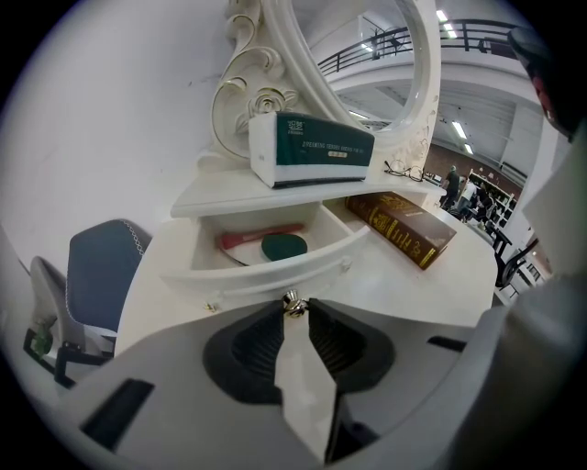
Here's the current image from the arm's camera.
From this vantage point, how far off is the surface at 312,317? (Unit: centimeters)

9.5 cm

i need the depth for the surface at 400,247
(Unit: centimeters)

21.1 cm

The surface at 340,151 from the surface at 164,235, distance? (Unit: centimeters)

33.5 cm

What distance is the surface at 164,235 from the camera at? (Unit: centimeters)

21.5 cm

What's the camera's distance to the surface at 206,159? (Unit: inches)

7.8 in

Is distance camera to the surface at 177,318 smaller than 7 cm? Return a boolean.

False

